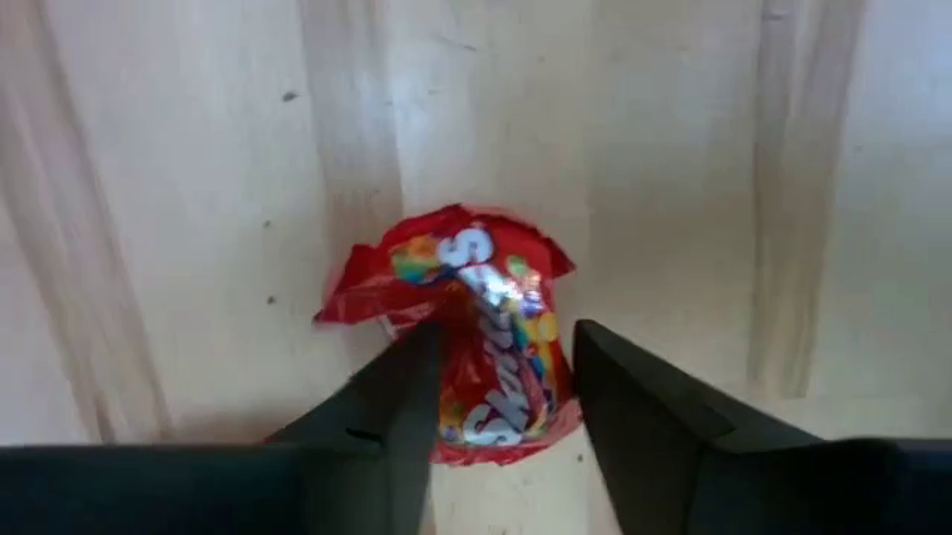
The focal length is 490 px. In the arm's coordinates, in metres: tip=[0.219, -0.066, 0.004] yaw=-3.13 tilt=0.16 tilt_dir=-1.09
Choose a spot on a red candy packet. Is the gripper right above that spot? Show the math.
Red candy packet: at (473, 335)
Spot straight below the gripper: (519, 345)
Offset right in the picture ~ -0.010 m
Offset up in the picture ~ 0.006 m
Picture right, in the arm's axes = (cos(yaw), sin(yaw)) = (cos(-3.13), sin(-3.13)) = (-1.000, -0.012)
Picture up, in the arm's axes = (-sin(yaw), cos(yaw)) = (0.012, -1.000)
Move = offset right * picture right + offset up * picture up = -0.010 * (-1.000, -0.012) + 0.006 * (0.012, -1.000) = (0.010, -0.006) m
Goal = tip + move = (0.219, -0.066) + (0.010, -0.006) = (0.229, -0.072) m
Length of the move = sqrt(0.010**2 + (-0.006)**2) = 0.012 m
Lined up (within 0.02 m)? 0.012 < 0.02, so yes
